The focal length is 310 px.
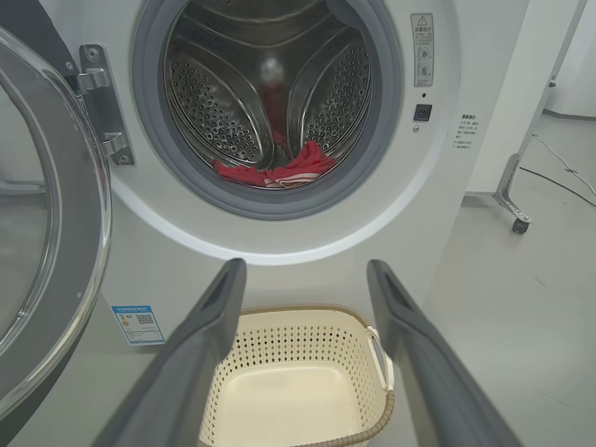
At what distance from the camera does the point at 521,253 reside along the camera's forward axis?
855 mm

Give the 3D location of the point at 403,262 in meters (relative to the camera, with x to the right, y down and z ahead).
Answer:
(0.175, 0.064, 0.493)

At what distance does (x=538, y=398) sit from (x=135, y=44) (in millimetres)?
807

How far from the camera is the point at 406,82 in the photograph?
1.132 ft

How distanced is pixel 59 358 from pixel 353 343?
1.333ft

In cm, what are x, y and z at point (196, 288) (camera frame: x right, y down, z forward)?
(-15.8, 10.2, 48.7)

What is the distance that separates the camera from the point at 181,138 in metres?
0.387

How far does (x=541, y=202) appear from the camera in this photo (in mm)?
1101

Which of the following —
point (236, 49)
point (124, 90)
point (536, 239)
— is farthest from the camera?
point (536, 239)

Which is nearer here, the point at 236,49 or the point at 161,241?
the point at 161,241

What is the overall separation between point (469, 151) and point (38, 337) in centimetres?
48.0

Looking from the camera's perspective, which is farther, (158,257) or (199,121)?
(199,121)

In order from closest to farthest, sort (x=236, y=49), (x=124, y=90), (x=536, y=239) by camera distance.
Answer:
1. (x=124, y=90)
2. (x=236, y=49)
3. (x=536, y=239)

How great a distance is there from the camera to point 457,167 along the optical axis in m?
0.397

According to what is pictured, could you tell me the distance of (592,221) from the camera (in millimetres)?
1001

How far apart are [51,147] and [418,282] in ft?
1.720

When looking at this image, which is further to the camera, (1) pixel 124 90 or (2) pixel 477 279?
(2) pixel 477 279

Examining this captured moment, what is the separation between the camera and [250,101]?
665 mm

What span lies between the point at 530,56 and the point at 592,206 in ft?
2.287

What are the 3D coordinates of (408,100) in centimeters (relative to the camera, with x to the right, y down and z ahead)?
(13.5, -14.9, 35.7)

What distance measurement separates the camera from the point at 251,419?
1.593ft

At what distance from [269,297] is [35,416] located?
41.5 cm

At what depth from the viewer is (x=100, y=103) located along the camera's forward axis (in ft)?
1.080
